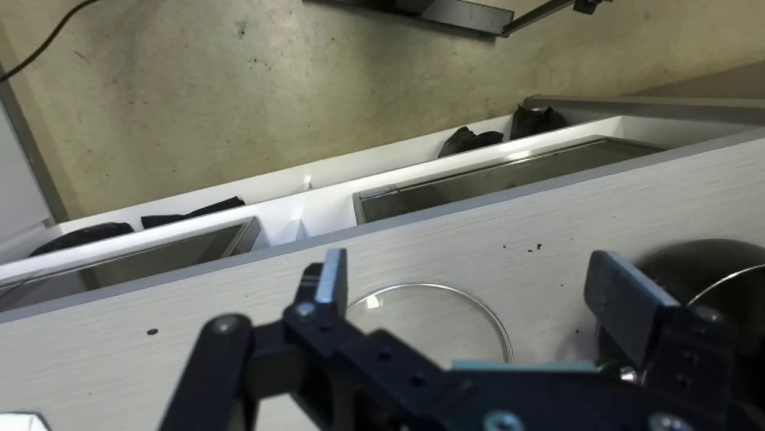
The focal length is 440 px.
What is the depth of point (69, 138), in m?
1.359
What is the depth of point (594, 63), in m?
1.431
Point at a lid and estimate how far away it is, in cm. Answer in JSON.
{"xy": [431, 315], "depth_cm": 52.4}
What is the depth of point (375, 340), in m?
0.095
